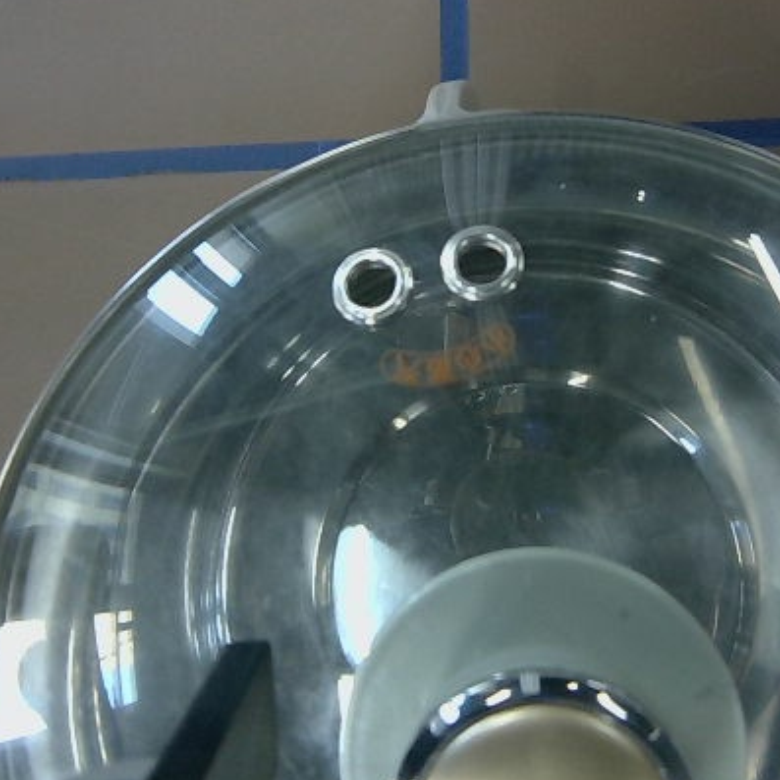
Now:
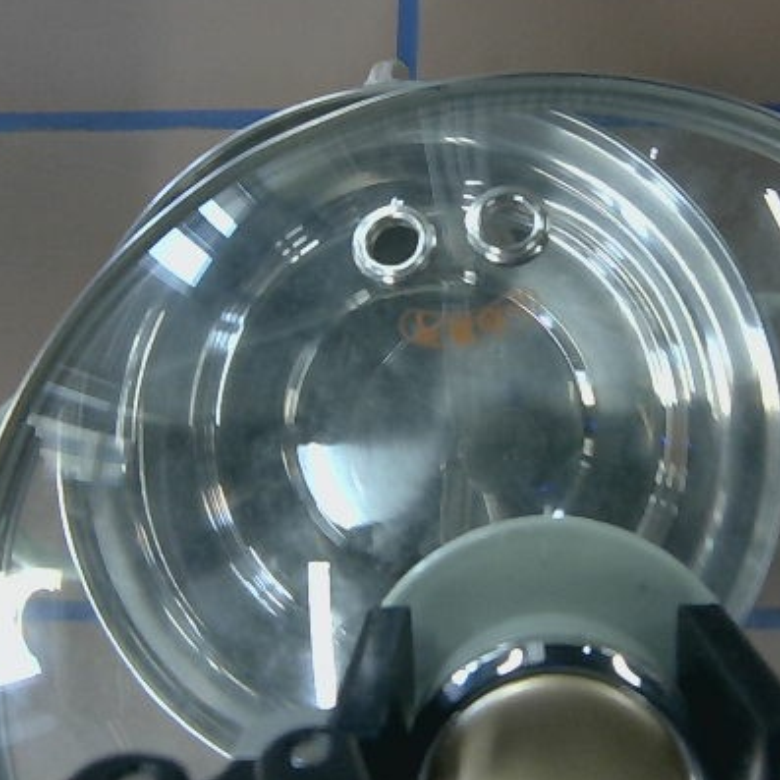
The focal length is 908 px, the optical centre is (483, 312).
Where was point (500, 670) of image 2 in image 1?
moved
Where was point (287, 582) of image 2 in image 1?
out of view
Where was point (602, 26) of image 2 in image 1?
[714, 15]
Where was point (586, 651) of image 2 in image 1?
moved
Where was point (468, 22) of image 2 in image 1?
[534, 17]
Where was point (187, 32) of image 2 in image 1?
[159, 45]
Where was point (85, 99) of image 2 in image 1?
[28, 139]
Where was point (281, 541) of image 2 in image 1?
out of view
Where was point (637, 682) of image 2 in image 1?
moved
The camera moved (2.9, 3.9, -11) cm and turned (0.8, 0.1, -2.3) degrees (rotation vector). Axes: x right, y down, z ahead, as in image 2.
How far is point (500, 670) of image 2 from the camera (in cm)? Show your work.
Same point in image 1: it moved, so can't triangulate
Depth ~ 14.8 cm
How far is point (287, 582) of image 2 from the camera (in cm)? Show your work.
Same point in image 1: out of view, so can't triangulate
Depth ~ 27.1 cm
